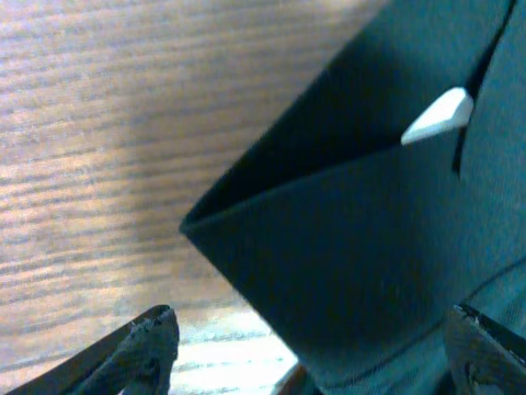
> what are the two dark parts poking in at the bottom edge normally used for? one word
Gripping
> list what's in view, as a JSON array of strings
["dark folded fabric", "wood-grain surface", "small white tag-like piece", "two dark gripper fingertips"]
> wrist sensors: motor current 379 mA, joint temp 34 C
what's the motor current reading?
379 mA
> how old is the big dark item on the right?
Can't tell its age from a photo.
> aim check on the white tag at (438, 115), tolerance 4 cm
No.
